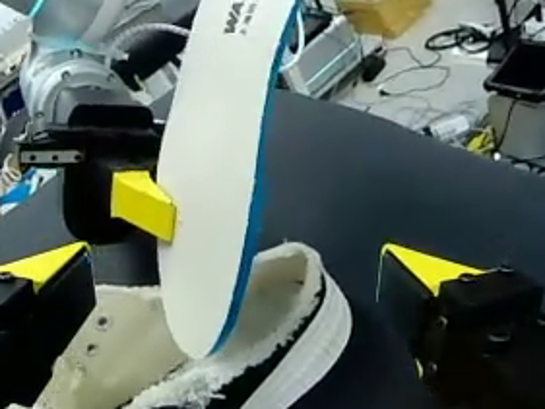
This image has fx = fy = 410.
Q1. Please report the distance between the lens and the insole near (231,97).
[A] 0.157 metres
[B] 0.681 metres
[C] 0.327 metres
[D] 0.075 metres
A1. A

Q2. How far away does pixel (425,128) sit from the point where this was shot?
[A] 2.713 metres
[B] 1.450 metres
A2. B

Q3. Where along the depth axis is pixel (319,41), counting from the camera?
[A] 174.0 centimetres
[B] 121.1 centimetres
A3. A

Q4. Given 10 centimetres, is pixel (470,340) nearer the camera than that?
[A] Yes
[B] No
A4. A

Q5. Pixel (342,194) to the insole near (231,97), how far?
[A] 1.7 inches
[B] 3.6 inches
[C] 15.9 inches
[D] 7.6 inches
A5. D

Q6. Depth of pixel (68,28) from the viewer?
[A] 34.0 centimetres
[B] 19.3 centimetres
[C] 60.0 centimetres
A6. A

